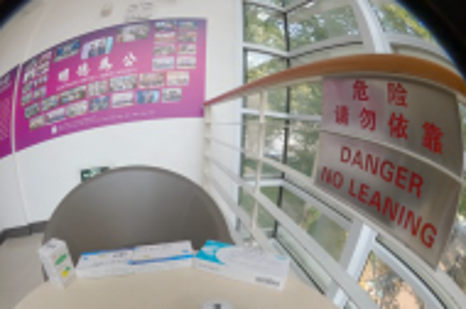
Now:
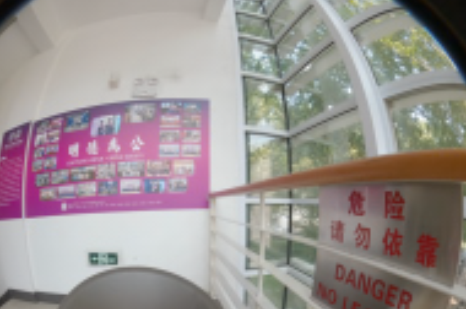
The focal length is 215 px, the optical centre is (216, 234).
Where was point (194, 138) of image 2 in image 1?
[190, 51]
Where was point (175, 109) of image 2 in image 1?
[170, 27]
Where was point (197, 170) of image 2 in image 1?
[192, 80]
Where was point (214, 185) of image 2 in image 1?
[209, 94]
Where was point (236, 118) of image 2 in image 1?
[234, 36]
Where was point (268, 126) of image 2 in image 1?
[267, 47]
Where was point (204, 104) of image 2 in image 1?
[201, 22]
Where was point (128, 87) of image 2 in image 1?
[121, 12]
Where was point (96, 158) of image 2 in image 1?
[87, 78]
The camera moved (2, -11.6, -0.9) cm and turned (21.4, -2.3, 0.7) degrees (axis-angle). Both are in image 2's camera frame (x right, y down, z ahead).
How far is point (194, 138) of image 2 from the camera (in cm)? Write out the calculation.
Match in image 1: (190, 51)
Lens distortion: too large to triangulate
Depth by eye ≈ 201.7 cm
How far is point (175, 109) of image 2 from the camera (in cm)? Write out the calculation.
Match in image 1: (170, 27)
Lens distortion: too large to triangulate
Depth by eye ≈ 192.2 cm
